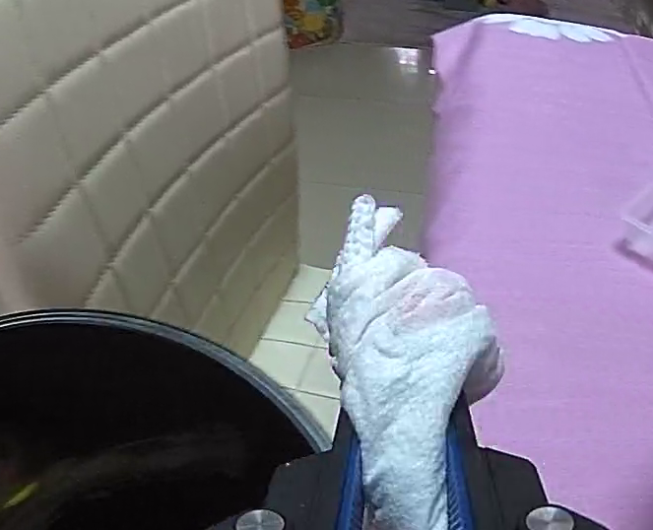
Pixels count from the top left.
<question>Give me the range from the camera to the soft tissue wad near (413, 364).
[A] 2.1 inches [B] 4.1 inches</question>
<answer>B</answer>
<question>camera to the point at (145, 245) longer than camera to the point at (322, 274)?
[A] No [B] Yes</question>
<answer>A</answer>
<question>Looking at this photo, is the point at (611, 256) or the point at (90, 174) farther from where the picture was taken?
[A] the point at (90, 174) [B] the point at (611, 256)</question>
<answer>A</answer>
